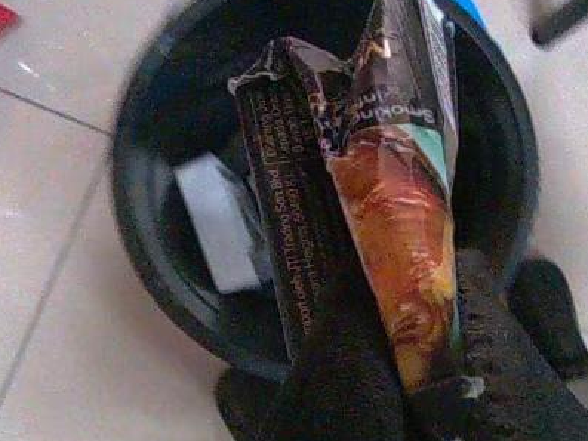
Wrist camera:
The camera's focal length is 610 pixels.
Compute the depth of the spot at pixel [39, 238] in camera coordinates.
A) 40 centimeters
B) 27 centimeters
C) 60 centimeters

C

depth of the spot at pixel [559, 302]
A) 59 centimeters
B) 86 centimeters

A

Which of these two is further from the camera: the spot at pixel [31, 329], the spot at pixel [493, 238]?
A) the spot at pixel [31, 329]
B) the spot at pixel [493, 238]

A

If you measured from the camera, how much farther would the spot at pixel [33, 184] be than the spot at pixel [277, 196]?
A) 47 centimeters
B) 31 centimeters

A

